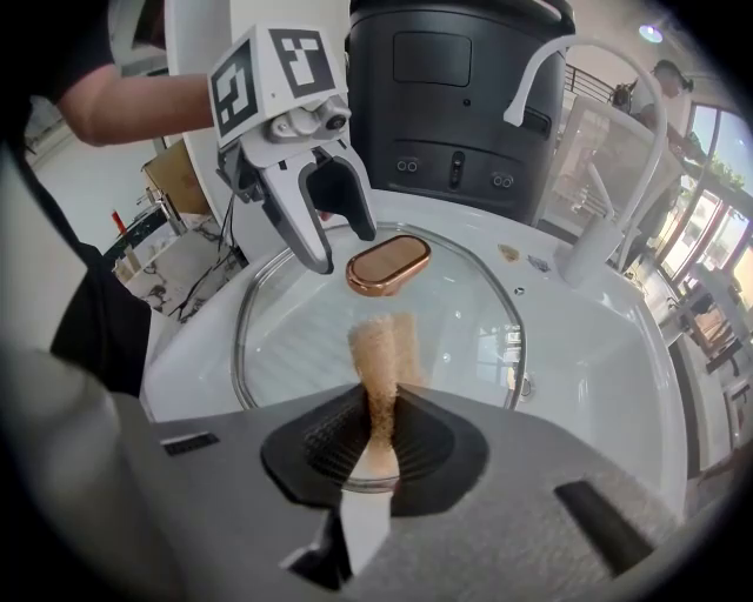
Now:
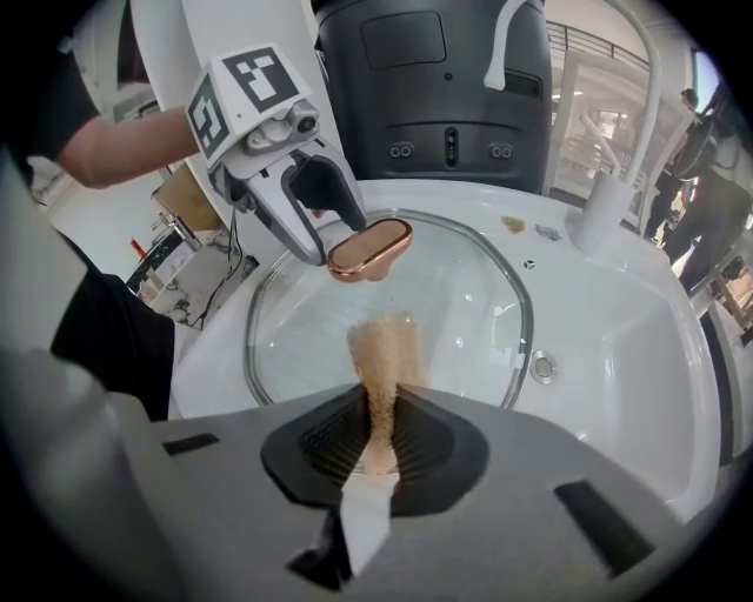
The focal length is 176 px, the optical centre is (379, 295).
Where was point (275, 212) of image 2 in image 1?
[287, 208]
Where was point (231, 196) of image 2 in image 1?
[238, 183]
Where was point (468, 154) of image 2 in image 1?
[471, 179]
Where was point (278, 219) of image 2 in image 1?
[288, 216]
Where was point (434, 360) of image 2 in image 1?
[428, 376]
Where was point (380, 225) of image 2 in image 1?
[399, 240]
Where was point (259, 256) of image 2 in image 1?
[246, 251]
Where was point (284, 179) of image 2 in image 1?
[302, 175]
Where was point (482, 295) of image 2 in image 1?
[471, 314]
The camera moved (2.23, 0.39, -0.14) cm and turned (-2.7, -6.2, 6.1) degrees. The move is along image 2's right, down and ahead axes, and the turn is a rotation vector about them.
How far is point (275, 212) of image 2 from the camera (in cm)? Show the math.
Same point in image 1: (287, 208)
Lens distortion: too large to triangulate
Estimated depth ≈ 12.6 cm
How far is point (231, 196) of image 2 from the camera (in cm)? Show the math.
Same point in image 1: (238, 183)
Lens distortion: too large to triangulate
Estimated depth ≈ 12.4 cm
